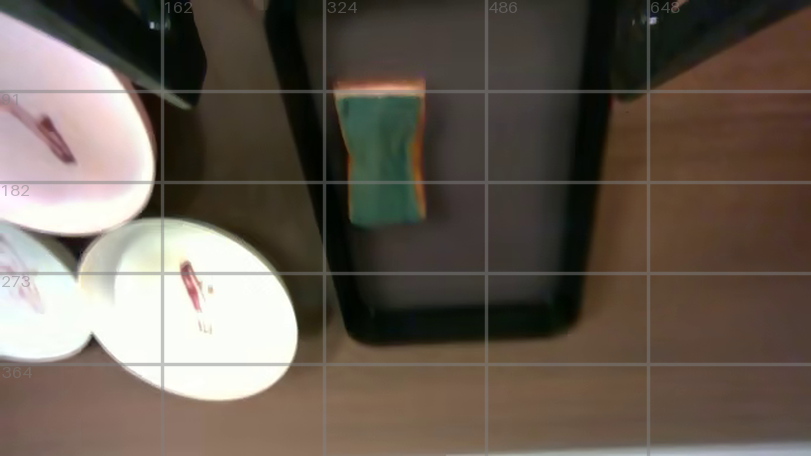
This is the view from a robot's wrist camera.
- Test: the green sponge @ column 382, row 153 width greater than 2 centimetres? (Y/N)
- Y
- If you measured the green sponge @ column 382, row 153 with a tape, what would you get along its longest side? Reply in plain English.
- Best guess, 9.5 centimetres.
